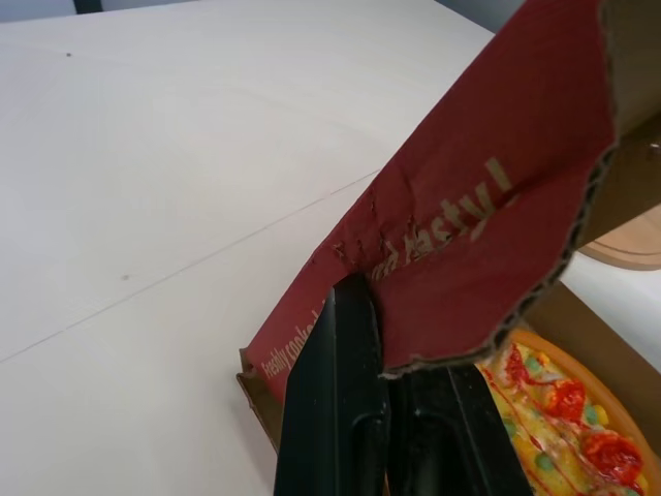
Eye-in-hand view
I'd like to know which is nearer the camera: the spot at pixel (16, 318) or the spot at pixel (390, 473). the spot at pixel (390, 473)
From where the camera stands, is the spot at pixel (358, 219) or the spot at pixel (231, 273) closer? the spot at pixel (358, 219)
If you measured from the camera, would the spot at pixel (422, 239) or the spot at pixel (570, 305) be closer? the spot at pixel (422, 239)
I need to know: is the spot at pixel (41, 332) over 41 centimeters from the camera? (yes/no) no
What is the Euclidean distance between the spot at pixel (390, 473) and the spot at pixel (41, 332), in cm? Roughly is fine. 26 centimeters
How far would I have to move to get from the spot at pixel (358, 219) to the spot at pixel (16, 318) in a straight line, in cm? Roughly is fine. 26 centimeters
